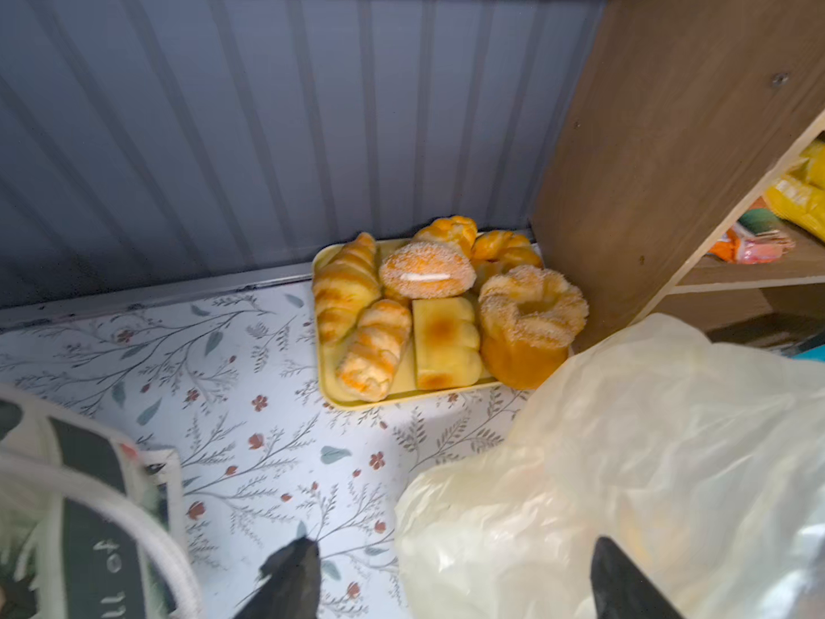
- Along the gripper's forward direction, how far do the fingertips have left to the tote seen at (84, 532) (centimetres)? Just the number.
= 10.2
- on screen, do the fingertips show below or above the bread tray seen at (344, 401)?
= Below.
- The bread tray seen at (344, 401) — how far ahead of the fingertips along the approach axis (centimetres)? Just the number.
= 28.6
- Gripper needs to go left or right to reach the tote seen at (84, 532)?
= left
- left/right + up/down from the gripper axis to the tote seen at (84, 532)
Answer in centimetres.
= left by 22.5; down by 11.5
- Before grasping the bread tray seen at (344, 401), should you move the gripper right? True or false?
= False.
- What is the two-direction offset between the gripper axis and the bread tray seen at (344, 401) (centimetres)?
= left by 11.5; down by 15.4
